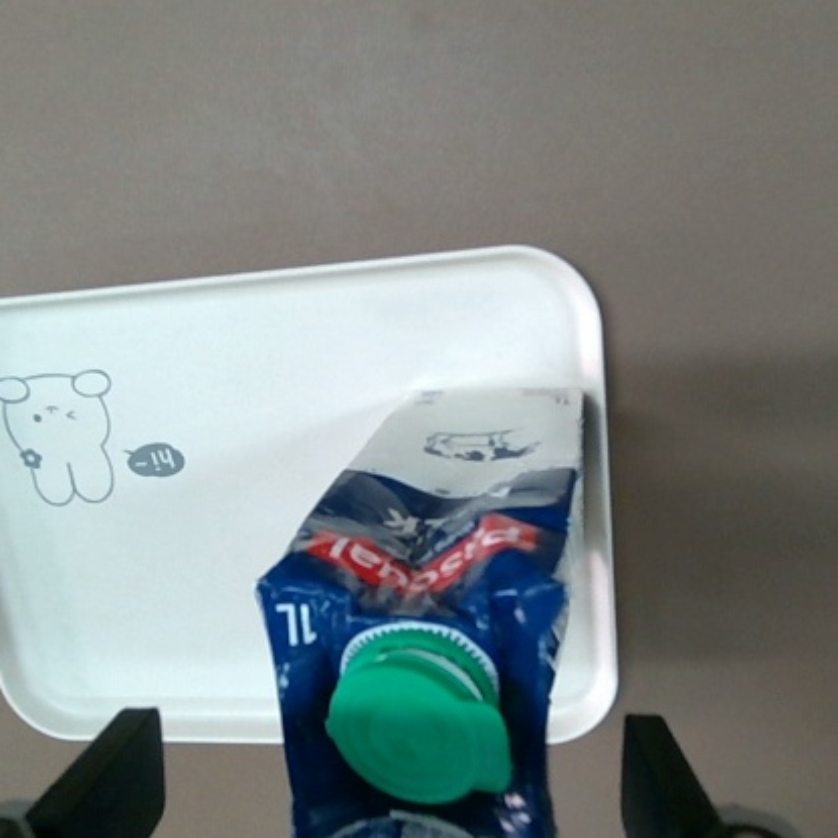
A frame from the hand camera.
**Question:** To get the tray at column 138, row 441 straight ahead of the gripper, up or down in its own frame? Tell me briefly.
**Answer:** It's up in the gripper's frame.

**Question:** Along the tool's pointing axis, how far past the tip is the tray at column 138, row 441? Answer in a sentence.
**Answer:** Along the gripper's pointing direction, the tray at column 138, row 441 lies ahead of the fingertips by 0.192 meters.

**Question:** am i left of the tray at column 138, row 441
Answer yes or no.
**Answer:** no

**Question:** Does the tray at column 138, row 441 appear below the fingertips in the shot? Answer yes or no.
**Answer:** No.

